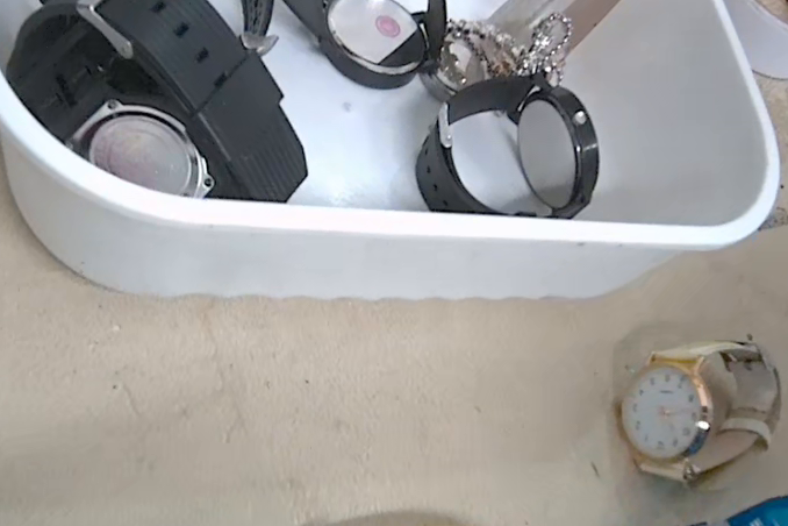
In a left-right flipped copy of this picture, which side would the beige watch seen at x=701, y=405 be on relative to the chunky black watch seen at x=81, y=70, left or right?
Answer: Left.
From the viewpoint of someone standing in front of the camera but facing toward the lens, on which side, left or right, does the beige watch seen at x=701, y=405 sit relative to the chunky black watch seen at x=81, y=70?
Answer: Left.
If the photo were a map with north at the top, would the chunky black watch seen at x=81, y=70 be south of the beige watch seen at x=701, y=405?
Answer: No.
